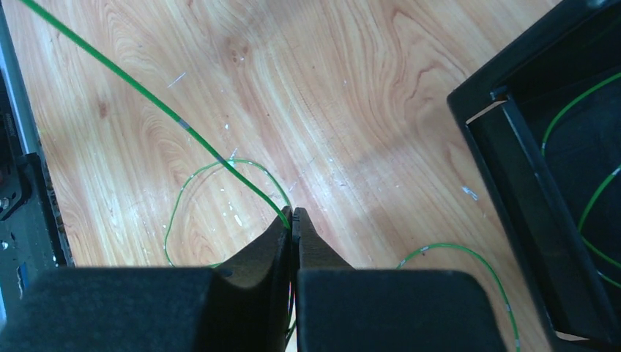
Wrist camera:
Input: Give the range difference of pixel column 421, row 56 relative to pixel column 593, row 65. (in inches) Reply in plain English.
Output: I'd say 2.2 in.
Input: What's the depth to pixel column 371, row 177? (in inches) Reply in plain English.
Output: 7.4 in from the camera.
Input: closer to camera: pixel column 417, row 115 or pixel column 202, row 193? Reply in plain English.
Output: Pixel column 417, row 115 is nearer the lens.
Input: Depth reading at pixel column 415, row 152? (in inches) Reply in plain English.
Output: About 7.0 in from the camera.
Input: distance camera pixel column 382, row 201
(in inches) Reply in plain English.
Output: I'd estimate 7.2 in.
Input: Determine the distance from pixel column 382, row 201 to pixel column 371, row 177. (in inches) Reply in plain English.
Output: Approximately 0.6 in.
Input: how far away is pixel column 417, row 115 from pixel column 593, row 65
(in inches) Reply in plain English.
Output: Around 3.0 in.
